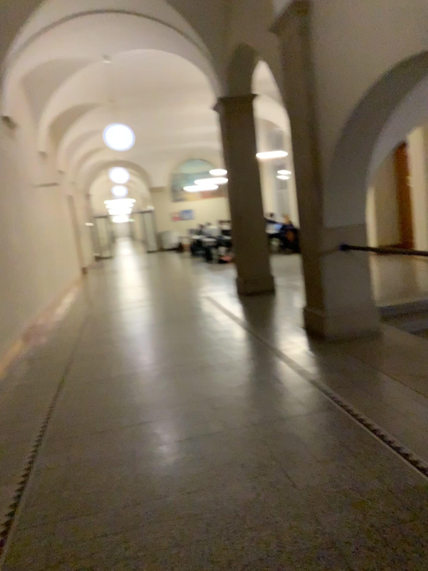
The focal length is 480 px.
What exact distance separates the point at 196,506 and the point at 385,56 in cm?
326

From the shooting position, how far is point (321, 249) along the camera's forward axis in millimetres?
4840

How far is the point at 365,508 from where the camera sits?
2.20 m

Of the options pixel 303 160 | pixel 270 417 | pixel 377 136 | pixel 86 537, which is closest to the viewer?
pixel 86 537

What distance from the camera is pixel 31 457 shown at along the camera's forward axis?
122 inches

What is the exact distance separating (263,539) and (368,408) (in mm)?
1462

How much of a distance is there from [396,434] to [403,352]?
5.22 ft

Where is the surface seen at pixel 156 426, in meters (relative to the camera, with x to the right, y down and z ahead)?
(-0.40, 1.03, 3.37)

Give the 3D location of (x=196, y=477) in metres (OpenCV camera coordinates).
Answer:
(-0.09, 1.09, 2.64)

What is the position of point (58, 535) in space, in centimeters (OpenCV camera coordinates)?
(-74, 122, 227)

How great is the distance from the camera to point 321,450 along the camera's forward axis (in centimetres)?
276

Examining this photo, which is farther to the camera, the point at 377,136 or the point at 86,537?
the point at 377,136

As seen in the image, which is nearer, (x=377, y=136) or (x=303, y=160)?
(x=377, y=136)

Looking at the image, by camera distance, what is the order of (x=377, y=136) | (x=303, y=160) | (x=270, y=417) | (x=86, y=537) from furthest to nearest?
(x=303, y=160), (x=377, y=136), (x=270, y=417), (x=86, y=537)

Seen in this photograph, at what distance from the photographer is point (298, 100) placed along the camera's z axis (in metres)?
4.85

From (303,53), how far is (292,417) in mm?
3538

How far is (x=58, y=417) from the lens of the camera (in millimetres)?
3727

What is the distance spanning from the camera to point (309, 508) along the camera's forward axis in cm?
225

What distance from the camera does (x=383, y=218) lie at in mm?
4859

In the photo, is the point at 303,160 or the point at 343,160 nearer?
the point at 343,160

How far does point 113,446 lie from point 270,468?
1081 millimetres

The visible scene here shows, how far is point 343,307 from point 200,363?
1.57 m

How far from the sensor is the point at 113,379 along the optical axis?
4477mm
